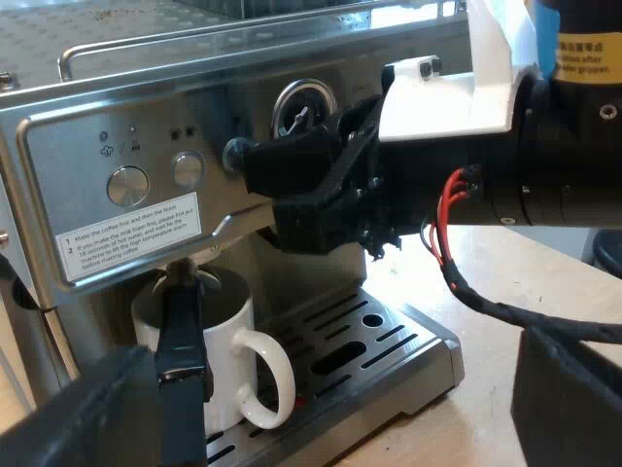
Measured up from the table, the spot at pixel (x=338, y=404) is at 0.05 metres.
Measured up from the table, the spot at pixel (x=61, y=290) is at 0.23 metres.
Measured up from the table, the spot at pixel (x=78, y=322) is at 0.14 metres.
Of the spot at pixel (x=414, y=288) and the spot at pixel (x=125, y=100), the spot at pixel (x=414, y=288) is lower.
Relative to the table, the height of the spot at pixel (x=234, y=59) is 0.32 metres.
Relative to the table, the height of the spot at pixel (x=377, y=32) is 0.32 metres.
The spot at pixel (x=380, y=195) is 0.28 metres above the table.
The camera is 0.39 metres above the table.
